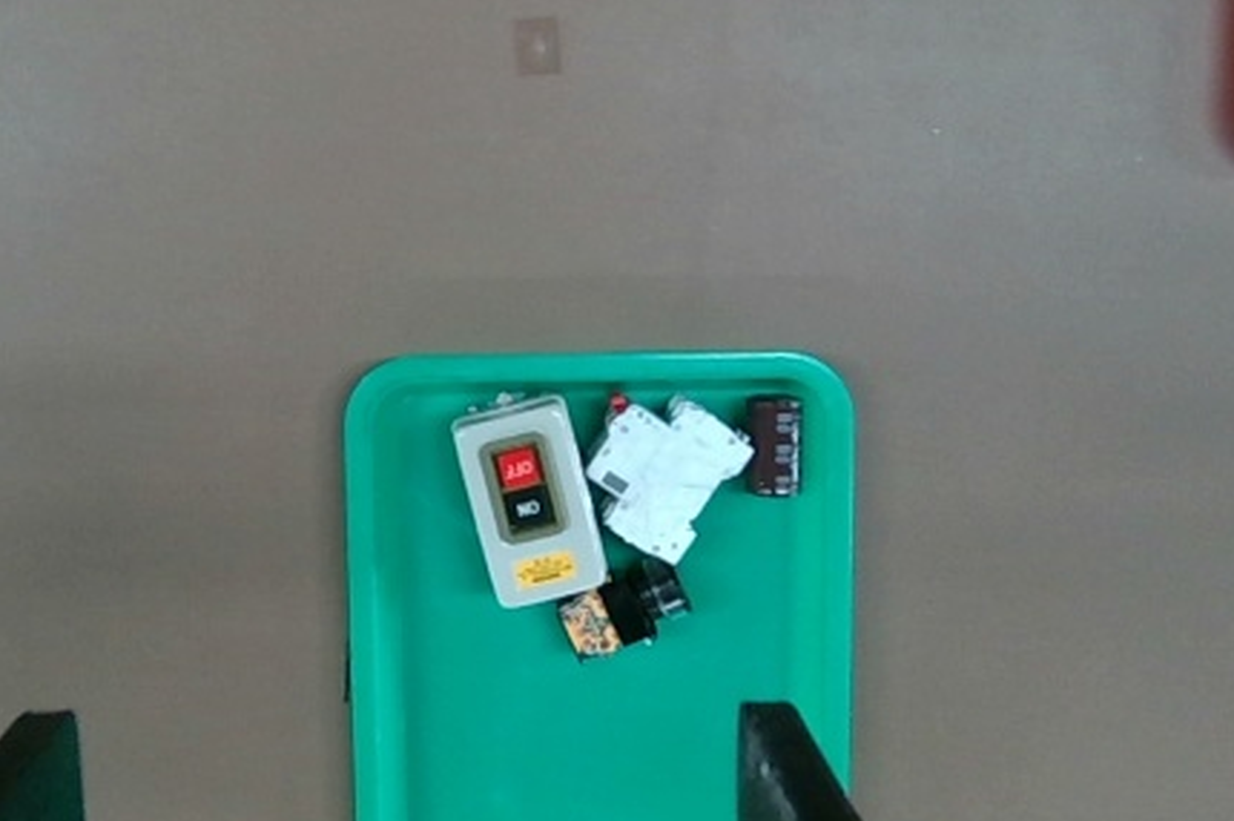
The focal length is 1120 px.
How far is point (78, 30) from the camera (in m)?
0.582
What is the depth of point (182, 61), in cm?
58.3
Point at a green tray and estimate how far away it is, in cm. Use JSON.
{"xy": [543, 796], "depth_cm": 61.8}
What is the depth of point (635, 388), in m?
0.590
